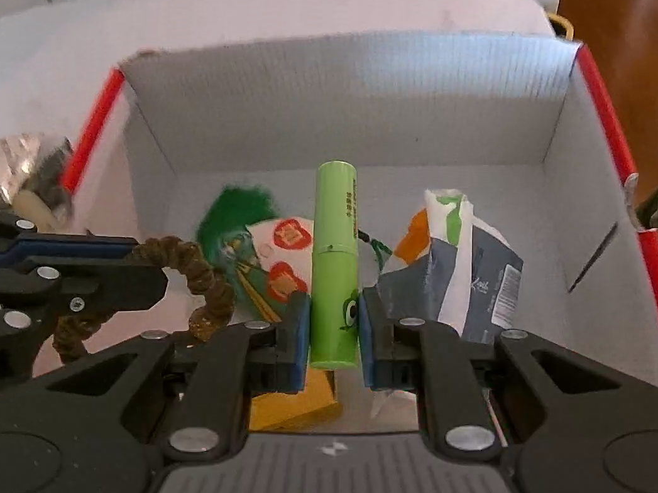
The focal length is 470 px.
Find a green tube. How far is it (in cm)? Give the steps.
Position in the image: (335, 254)
Opposite edges: (311, 264), (357, 265)
Size in the image = √((357 - 311)² + (265 - 264)²) = 46 px
Physical size ≈ 1.5 cm
Depth = focal length × physical size / size in the image = 470 × 1.5 / 46 = 15.3 cm
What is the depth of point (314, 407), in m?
0.209
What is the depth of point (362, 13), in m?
0.443
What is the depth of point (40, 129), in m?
0.405
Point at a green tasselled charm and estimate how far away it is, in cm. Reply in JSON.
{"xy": [244, 229], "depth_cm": 26.6}
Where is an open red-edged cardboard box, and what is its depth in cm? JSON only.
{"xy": [570, 122], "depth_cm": 25.2}
